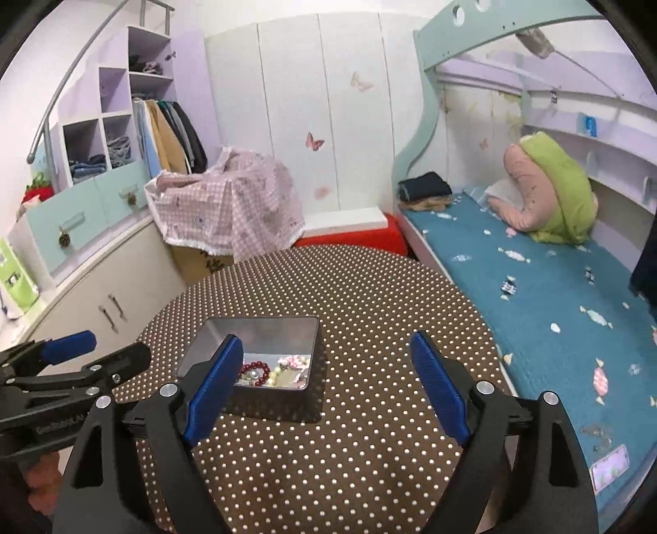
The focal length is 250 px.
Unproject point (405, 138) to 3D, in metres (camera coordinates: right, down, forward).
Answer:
(0.549, -0.909, 1.475)

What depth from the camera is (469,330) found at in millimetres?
295

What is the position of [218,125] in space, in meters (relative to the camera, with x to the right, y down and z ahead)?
(-0.711, -1.004, 1.403)

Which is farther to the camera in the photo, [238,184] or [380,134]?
[380,134]

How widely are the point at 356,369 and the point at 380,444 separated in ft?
0.32

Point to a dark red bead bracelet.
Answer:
(257, 372)

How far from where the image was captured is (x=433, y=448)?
7.11 inches

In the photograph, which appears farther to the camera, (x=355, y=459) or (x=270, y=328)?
(x=270, y=328)

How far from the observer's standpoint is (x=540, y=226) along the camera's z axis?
962mm

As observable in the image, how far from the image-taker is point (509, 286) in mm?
762

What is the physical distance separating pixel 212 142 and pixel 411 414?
1.77 m

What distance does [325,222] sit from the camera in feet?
5.20

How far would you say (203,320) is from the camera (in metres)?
0.40

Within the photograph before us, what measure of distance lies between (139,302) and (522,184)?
197.8cm

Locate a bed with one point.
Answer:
(554, 296)

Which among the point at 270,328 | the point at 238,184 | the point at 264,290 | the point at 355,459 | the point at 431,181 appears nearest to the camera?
the point at 355,459

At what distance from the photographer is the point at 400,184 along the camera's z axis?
1.50 meters

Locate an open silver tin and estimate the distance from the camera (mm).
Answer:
[316,349], 243 mm

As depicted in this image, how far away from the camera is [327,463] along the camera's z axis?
0.616 ft

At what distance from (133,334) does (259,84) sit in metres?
1.59

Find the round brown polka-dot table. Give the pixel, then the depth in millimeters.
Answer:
(370, 296), 395 millimeters
